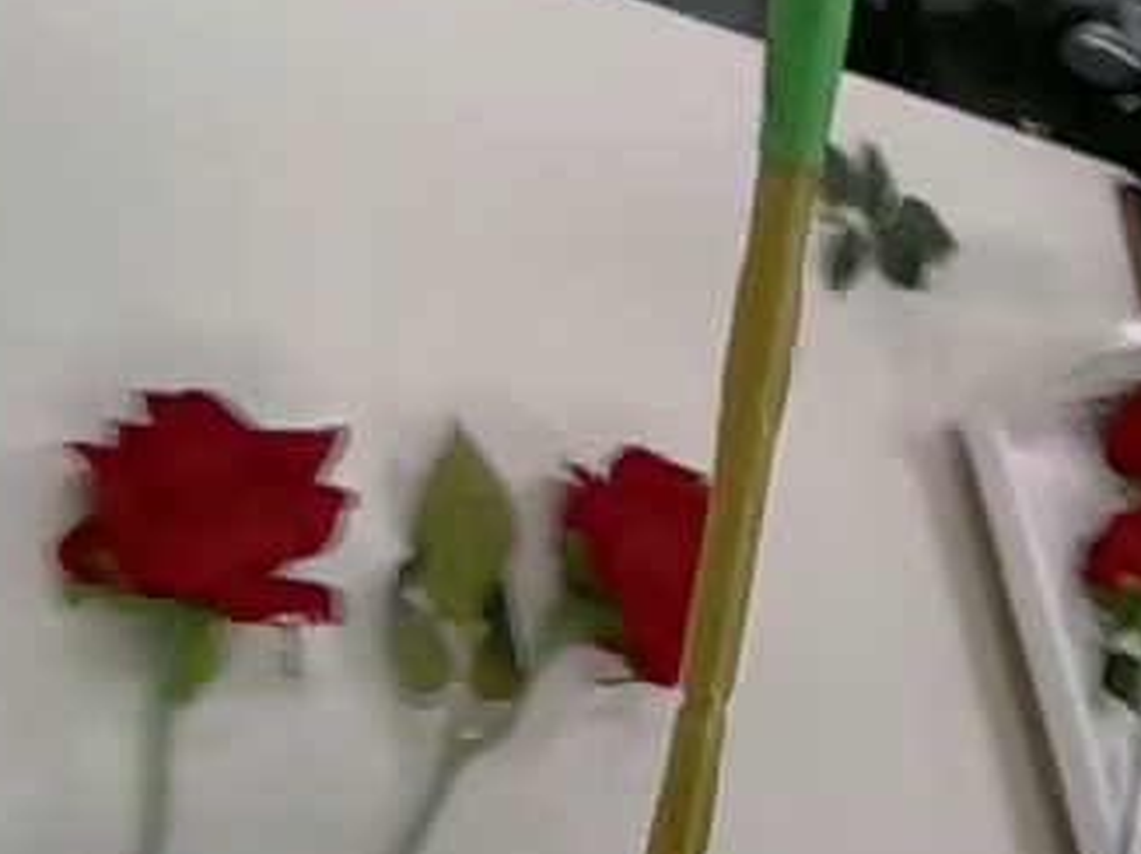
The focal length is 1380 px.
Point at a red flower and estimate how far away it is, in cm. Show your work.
Location: (201, 498)
Edges: (93, 485), (338, 527)
Apparent span = √((338 − 93)² + (527 − 485)²) = 249 px
Physical span ≈ 7.4 cm
Depth = focal length × physical span / apparent span = 1380 × 7.4 / 249 = 41.0 cm
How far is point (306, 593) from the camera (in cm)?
42.7
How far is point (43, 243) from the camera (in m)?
0.45
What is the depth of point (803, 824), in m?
0.63
